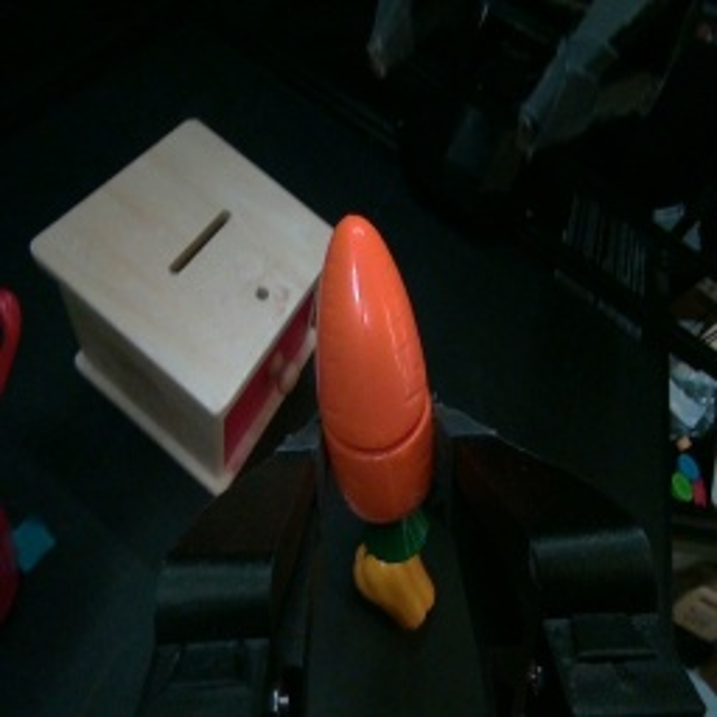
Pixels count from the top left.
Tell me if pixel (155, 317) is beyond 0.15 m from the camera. Yes
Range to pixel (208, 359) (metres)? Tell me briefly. The camera is 0.32 m from pixel (208, 359).
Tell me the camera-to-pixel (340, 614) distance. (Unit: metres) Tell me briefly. About 0.34 m from the camera.
